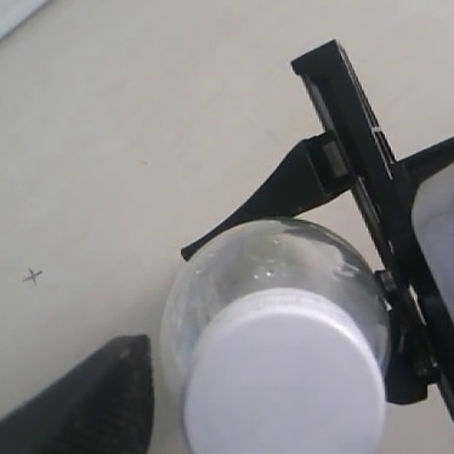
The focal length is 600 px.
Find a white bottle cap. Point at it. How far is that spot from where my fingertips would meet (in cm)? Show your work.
Where the fingertips would meet: pixel (325, 383), depth ≈ 12.0 cm
White bottle cap: pixel (285, 406), depth ≈ 10.5 cm
Forward = object depth - fingertip depth = 10.5 - 12.0 = -1.5 cm
Right of the fingertips ≈ -0.7 cm
Down from the fingertips ≈ 0.0 cm
Total distance = √(forward² + right² + down²) = √((-1.5)² + (-0.7)² + 0.0²) = 1.7 cm
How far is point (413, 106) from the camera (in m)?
0.352
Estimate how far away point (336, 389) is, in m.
0.106
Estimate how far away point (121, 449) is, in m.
0.103
